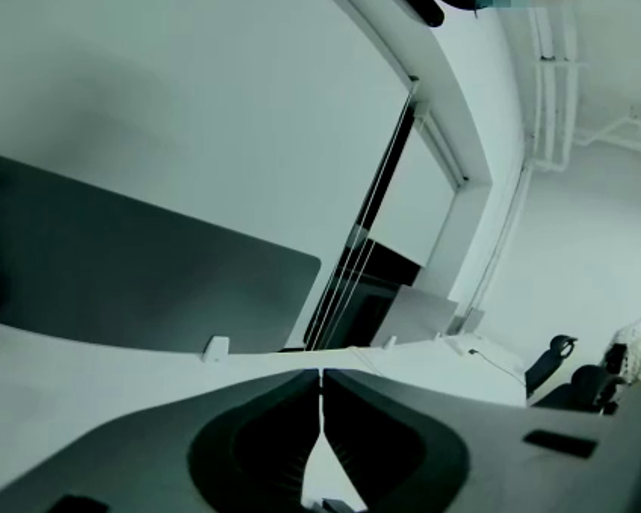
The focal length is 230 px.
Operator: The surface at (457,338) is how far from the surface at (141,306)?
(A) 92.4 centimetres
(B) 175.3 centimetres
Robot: (B)
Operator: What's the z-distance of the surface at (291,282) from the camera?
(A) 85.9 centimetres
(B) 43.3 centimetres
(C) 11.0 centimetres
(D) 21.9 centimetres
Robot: (B)
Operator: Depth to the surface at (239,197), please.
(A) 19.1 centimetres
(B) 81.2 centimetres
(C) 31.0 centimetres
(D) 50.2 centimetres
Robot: (D)
